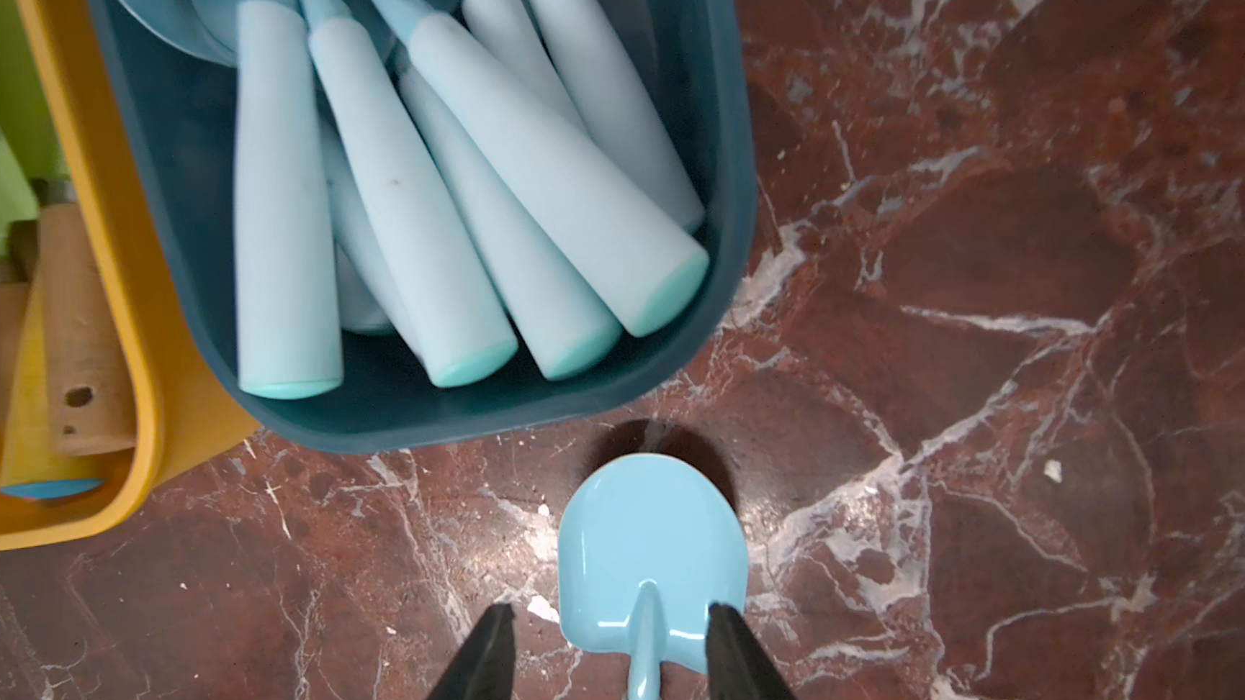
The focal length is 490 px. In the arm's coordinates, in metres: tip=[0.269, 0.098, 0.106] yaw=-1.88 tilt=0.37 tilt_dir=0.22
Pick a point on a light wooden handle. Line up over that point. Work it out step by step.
Light wooden handle: pixel (92, 419)
Spot straight below the gripper: (658, 459)
Gap right in the picture ≈ -0.177 m
Gap up in the picture ≈ 0.020 m
Picture right, in the arm's axes = (cos(yaw), sin(yaw)) = (cos(-1.88), sin(-1.88)) = (-0.304, -0.953)
Picture up, in the arm's axes = (-sin(yaw), cos(yaw)) = (0.953, -0.304)
Move = gap right × picture right + gap up × picture up = -0.177 × (-0.304, -0.953) + 0.020 × (0.953, -0.304) = (0.073, 0.163) m
New position = tip + move = (0.269, 0.098) + (0.073, 0.163) = (0.342, 0.261) m
Distance to move = √(0.073² + 0.163²) = 0.179 m
Lined up to begin with (within 0.02 m)? 0.179 ≥ 0.02, so no
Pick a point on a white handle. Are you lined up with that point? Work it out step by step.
White handle: pixel (284, 257)
Spot straight below the gripper: (658, 459)
Gap right in the picture ≈ -0.100 m
Gap up in the picture ≈ 0.068 m
Picture right, in the arm's axes = (cos(yaw), sin(yaw)) = (cos(-1.88), sin(-1.88)) = (-0.304, -0.953)
Picture up, in the arm's axes = (-sin(yaw), cos(yaw)) = (0.953, -0.304)
Move = gap right × picture right + gap up × picture up = -0.100 × (-0.304, -0.953) + 0.068 × (0.953, -0.304) = (0.095, 0.075) m
New position = tip + move = (0.269, 0.098) + (0.095, 0.075) = (0.364, 0.173) m
Distance to move = √(0.095² + 0.075²) = 0.121 m
Lined up (within 0.02 m)? 0.121 ≥ 0.02, so no
